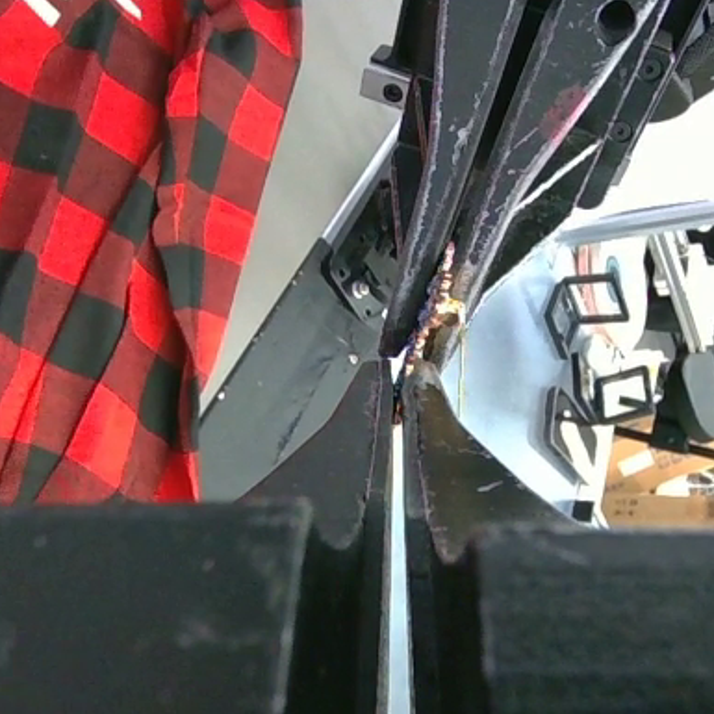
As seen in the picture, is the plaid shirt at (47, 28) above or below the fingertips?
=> The plaid shirt at (47, 28) appears above the fingertips in the picture.
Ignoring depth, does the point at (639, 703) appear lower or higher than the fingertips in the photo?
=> In the photo, the point at (639, 703) appears lower than the fingertips.
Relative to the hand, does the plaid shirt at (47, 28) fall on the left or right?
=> Should be left.
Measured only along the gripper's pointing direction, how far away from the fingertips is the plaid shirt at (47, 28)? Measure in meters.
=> 0.233 m more.
